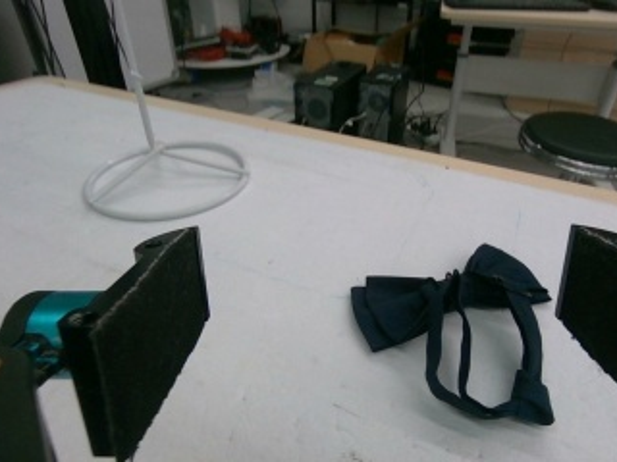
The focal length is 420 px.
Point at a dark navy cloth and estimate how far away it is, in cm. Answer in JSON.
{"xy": [402, 305], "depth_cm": 23.2}
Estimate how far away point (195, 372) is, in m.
0.210
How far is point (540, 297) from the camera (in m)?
0.248
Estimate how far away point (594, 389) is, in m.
0.204
